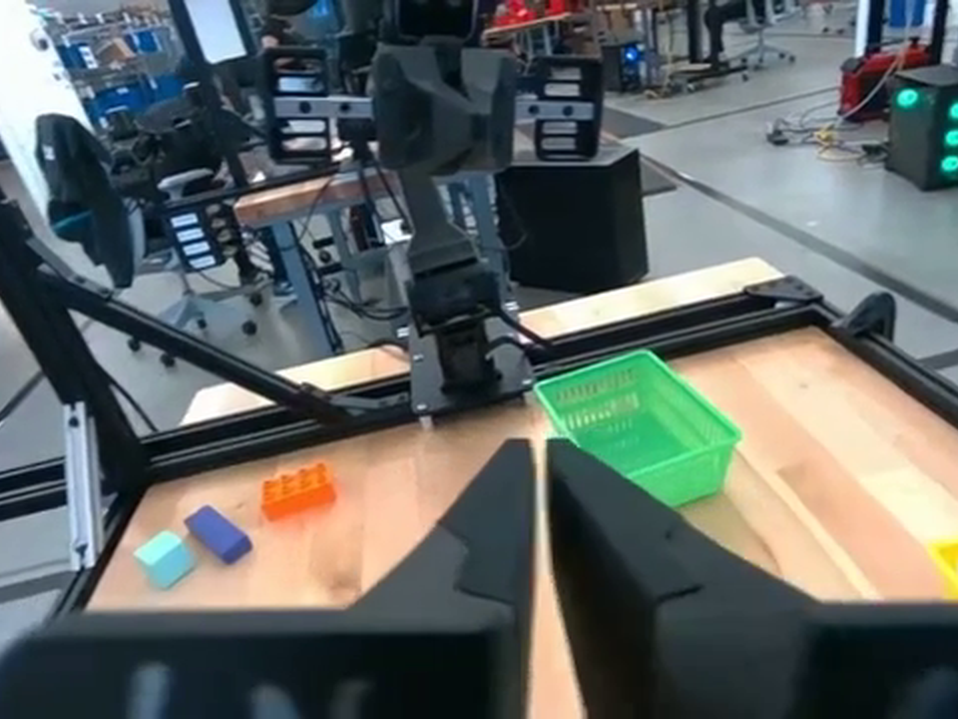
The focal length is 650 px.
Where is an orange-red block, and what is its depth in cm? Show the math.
Location: (300, 490)
Opposite edges: (261, 502), (330, 481)
Span in the image = sqrt((330 - 261)^2 + (502 - 481)^2) = 72 px
True span ≈ 6.2 cm
Distance from the camera = focal length * true span / span in the image = 650 * 6.2 / 72 = 56.0 cm
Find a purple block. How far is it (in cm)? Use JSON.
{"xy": [216, 532], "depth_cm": 53.6}
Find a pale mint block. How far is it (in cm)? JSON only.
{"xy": [162, 556], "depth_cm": 50.5}
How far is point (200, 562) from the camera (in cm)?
52.8
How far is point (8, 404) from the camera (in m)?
2.761
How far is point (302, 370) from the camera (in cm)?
78.8
